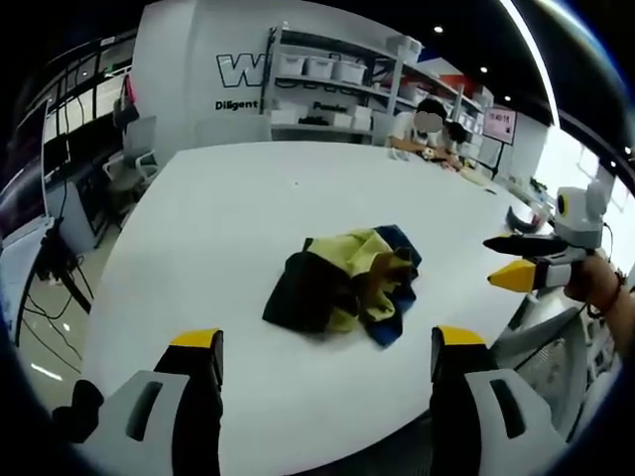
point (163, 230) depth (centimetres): 35
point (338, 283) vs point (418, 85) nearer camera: point (338, 283)
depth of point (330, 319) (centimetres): 24
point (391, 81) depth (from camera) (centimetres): 223
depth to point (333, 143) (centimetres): 116
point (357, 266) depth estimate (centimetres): 24
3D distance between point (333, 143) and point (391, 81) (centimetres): 214
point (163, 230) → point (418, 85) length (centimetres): 373
